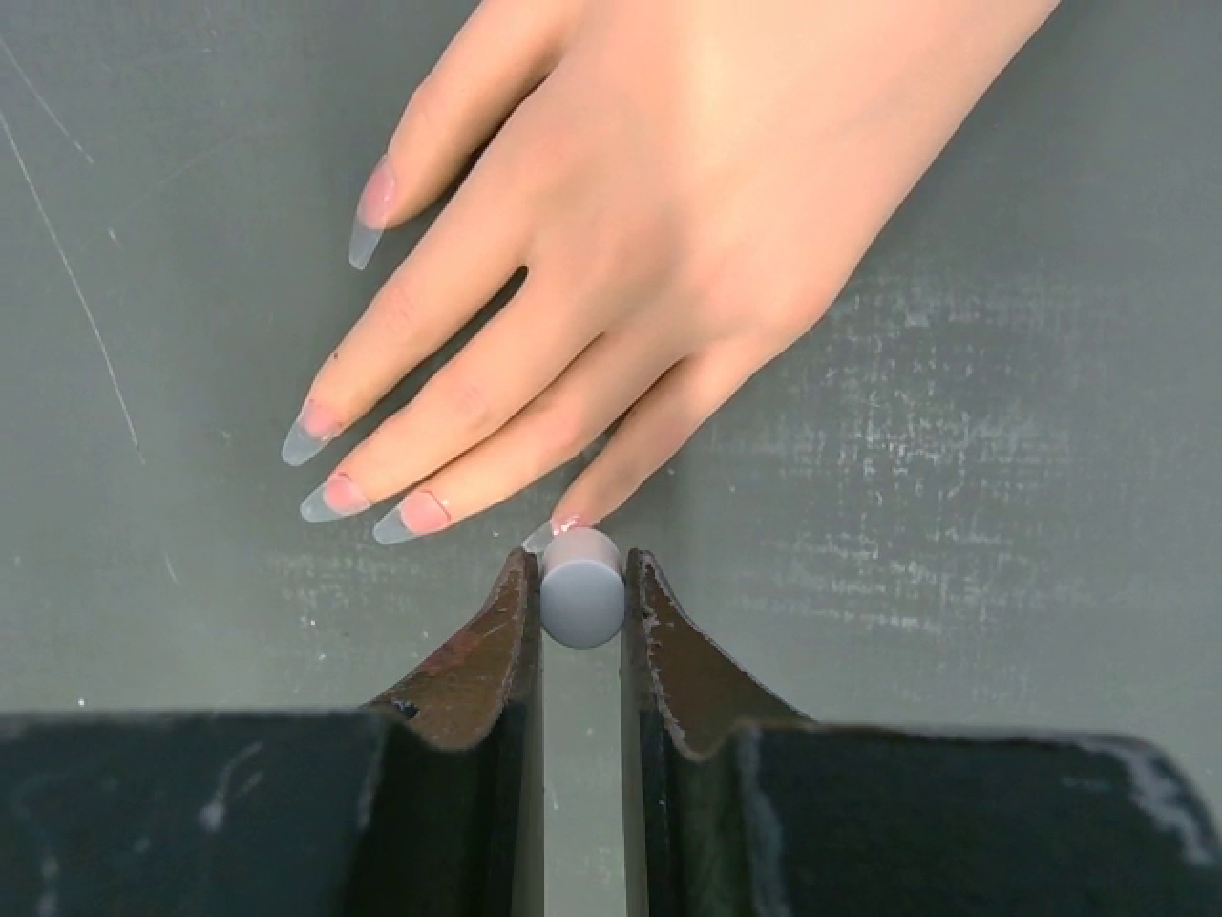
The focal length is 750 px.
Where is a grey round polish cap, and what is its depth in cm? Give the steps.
Location: (583, 572)
Edges: (541, 587), (623, 587)
Size in pixels = 623 - 541 = 82 px
Actual size ~ 1.4 cm
Distance = focal length * actual size / size in pixels = 750 * 1.4 / 82 = 12.8 cm
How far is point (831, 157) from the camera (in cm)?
12.6
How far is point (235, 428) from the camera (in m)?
0.185
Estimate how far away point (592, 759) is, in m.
0.194
